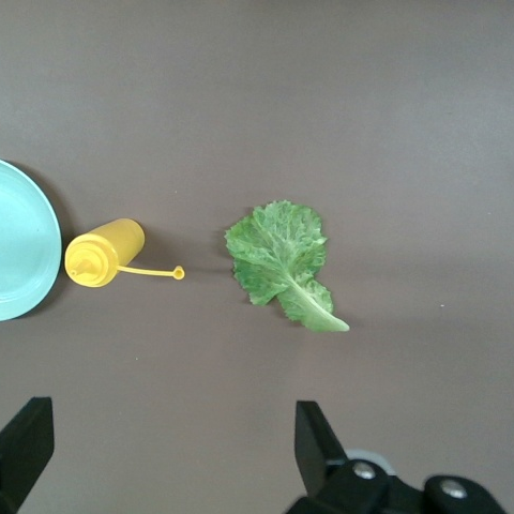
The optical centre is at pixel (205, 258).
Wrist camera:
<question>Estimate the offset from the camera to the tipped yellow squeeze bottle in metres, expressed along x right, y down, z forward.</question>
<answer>(-0.086, -0.004, 0.352)</answer>
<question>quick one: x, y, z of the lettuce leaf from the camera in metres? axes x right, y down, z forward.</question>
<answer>(0.087, 0.005, 0.473)</answer>
